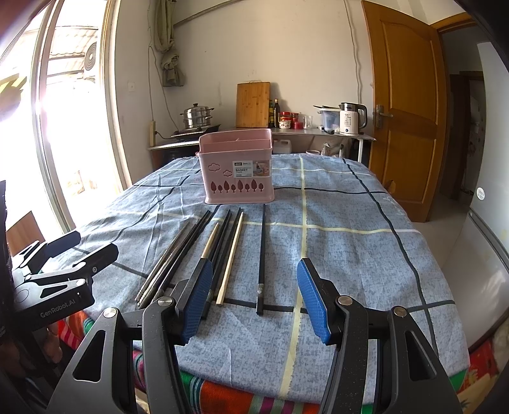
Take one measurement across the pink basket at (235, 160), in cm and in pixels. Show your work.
Physical size ≈ 13.7 cm
Opposite edges: (201, 168), (270, 165)
Apparent size = √((270 − 201)² + (168 − 165)²) = 69 px
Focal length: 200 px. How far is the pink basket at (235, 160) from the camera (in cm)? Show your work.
Depth = focal length × physical size / apparent size = 200 × 13.7 / 69 = 39.7 cm
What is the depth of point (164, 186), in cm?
52.6
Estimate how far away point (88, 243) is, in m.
0.29
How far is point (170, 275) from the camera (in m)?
0.23
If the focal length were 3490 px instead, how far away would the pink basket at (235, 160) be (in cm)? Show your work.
Depth = focal length × physical size / apparent size = 3490 × 13.7 / 69 = 692.9 cm
